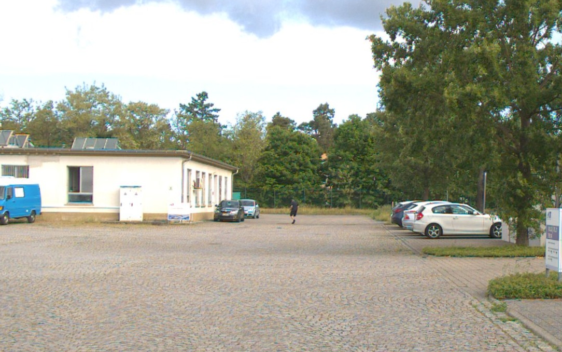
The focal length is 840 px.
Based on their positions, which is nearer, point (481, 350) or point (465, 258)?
point (481, 350)

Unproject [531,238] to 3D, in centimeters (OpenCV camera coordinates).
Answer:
(816, 192, 2661)

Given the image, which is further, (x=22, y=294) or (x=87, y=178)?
(x=87, y=178)

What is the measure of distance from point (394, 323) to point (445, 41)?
1593cm

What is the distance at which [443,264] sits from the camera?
19.8 meters

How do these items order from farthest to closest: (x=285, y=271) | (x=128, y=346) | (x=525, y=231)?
(x=525, y=231) > (x=285, y=271) > (x=128, y=346)

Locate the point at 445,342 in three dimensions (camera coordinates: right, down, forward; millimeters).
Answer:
(1763, 1711, 8858)

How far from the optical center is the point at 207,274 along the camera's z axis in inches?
676

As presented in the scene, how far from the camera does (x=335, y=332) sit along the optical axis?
32.1 feet

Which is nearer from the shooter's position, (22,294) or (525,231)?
(22,294)

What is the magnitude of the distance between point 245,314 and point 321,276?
17.8 feet

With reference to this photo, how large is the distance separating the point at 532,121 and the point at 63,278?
1293cm

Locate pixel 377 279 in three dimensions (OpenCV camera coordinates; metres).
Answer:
(1.87, 1.91, 16.11)

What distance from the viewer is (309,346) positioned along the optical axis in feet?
28.9

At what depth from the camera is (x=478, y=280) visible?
15.6 meters

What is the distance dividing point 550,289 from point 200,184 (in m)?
44.7

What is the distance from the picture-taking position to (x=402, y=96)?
22.8 metres

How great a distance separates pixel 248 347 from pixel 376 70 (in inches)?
717

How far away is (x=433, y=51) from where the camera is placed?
22892 mm

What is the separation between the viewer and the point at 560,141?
22619 millimetres

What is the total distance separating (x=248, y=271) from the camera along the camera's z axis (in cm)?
1796

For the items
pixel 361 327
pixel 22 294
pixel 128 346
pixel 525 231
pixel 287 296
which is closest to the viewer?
pixel 128 346

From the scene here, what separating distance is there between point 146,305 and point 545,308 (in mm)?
5726
